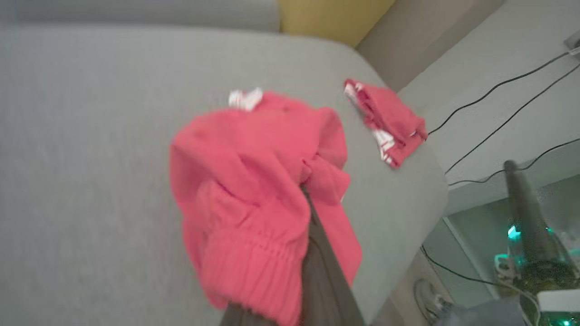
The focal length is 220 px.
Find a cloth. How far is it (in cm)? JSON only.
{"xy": [395, 126], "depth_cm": 43.3}
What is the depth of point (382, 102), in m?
0.418
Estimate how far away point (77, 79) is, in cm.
22.7
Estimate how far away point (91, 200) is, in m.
0.181
